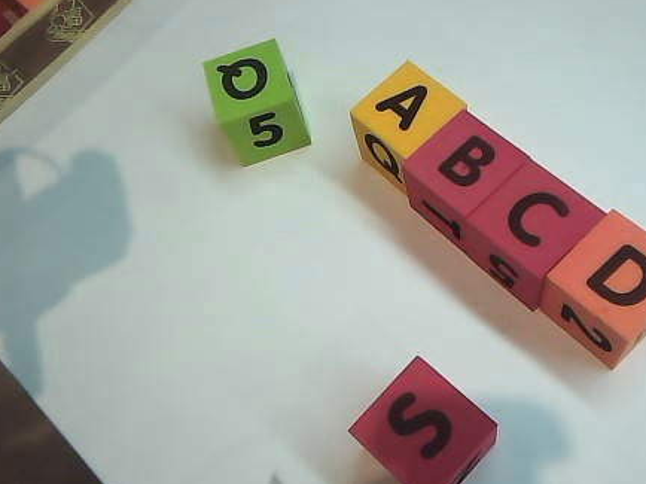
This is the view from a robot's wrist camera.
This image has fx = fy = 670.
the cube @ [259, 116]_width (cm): 5
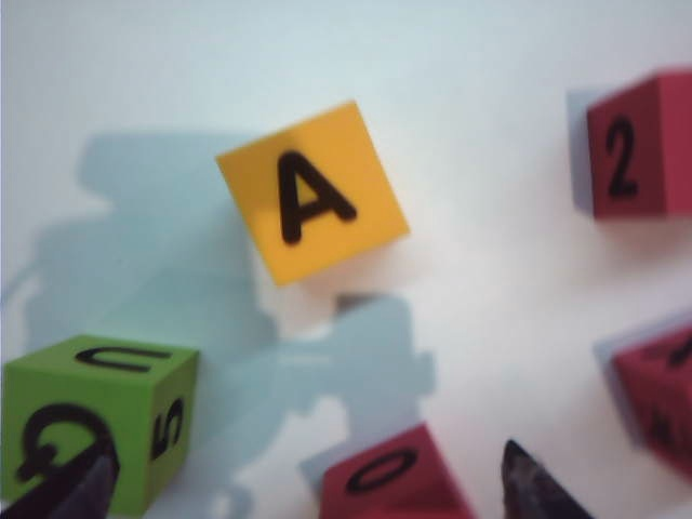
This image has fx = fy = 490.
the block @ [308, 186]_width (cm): 5
